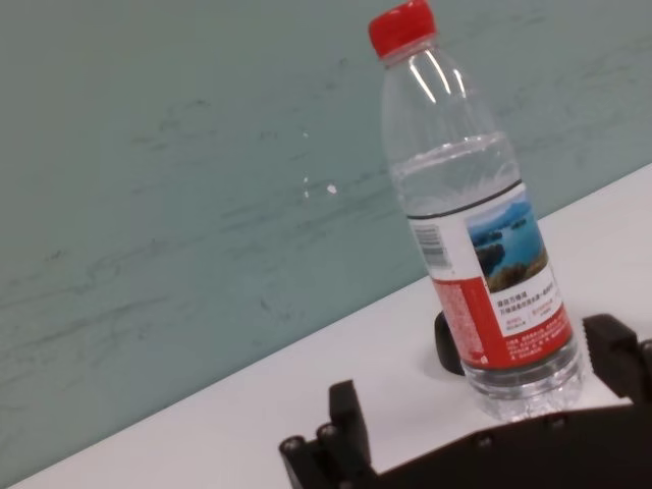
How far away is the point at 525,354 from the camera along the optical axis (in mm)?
316

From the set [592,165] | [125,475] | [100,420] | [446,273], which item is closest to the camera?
[446,273]

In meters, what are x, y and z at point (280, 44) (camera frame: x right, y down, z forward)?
(-0.049, -0.196, 0.571)

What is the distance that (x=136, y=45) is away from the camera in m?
0.526

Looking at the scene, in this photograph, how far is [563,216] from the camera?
675 mm

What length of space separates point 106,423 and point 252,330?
5.89 inches

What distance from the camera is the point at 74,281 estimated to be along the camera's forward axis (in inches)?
20.66

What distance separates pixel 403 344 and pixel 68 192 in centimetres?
30.7

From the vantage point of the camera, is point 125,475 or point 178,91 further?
point 178,91

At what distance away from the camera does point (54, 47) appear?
50.4cm

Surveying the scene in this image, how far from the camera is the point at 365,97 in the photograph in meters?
0.606

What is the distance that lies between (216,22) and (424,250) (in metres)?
0.338

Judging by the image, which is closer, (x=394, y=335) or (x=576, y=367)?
(x=576, y=367)

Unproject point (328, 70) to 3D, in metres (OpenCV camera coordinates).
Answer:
(-0.005, -0.178, 0.590)

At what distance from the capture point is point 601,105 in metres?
0.713

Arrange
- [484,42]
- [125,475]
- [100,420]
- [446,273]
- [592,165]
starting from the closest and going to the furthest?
[446,273] → [125,475] → [100,420] → [484,42] → [592,165]

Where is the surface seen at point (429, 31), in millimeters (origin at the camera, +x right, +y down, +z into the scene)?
(47, -111, 304)

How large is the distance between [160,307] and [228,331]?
0.067m

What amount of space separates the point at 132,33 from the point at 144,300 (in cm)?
22.9

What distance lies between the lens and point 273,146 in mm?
577

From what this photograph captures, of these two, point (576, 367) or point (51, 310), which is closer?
point (576, 367)

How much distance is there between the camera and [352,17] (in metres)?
0.594

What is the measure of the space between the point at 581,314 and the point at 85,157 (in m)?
0.412
